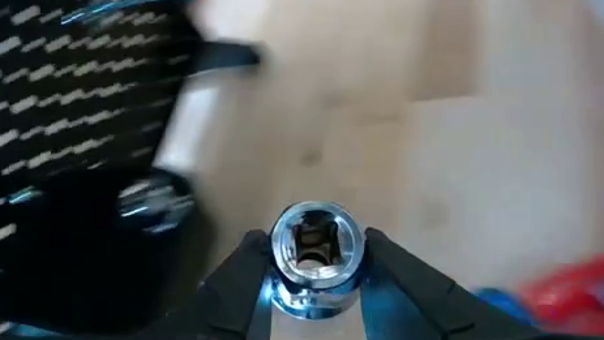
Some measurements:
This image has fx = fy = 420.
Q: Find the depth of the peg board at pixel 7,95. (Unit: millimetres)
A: 241
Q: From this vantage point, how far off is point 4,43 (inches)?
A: 9.5
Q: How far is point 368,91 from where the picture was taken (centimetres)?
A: 32.9
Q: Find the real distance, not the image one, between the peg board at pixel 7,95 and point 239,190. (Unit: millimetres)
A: 169
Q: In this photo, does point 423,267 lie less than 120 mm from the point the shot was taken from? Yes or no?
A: Yes
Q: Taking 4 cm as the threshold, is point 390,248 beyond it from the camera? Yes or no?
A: Yes
